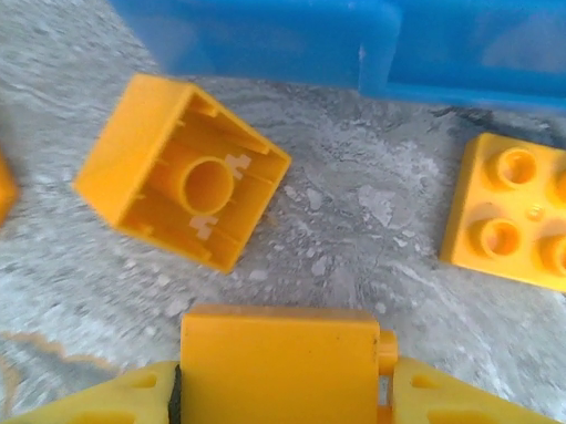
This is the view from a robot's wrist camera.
[request] Please give distance of point (258, 283) from point (42, 373). Give it in cm. A rough figure will do.
[reply] 6 centimetres
[request] distance from point (483, 237) to point (343, 2) in cm? A rough figure will do.
[reply] 6 centimetres
[request] Compare the depth of point (258, 283) and point (485, 79); which is closer to the camera?
[reply] Point (485, 79)
